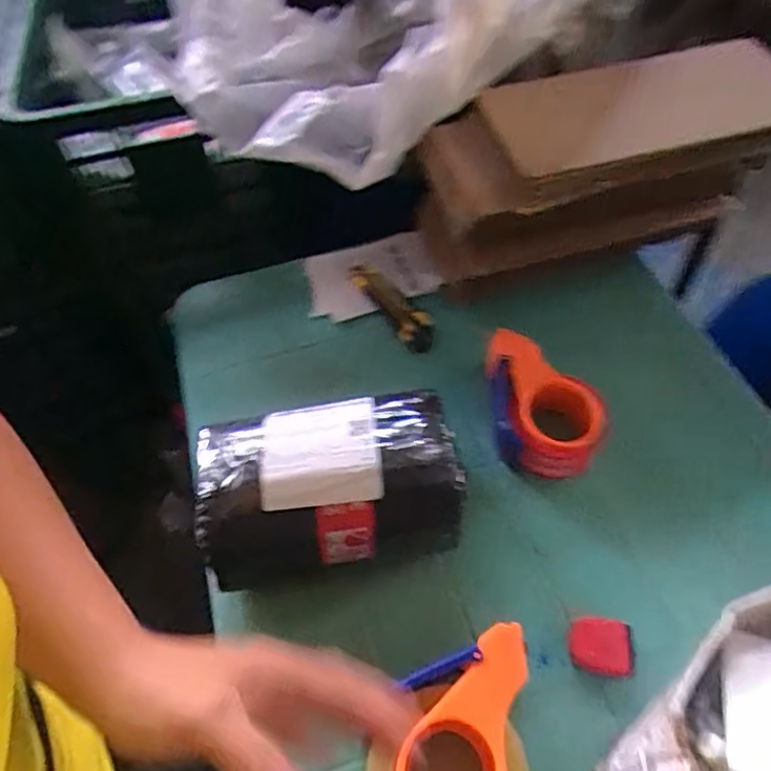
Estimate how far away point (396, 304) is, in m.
0.774
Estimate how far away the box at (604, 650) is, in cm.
52.8
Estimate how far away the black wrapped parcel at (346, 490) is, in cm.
57.5
